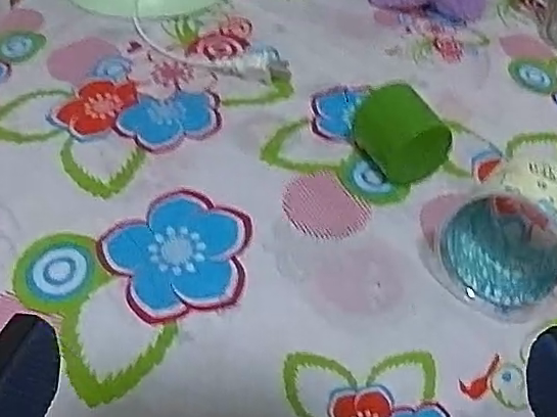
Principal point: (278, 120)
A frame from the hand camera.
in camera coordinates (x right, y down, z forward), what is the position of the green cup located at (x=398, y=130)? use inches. (2.6, -0.5, 15.0)
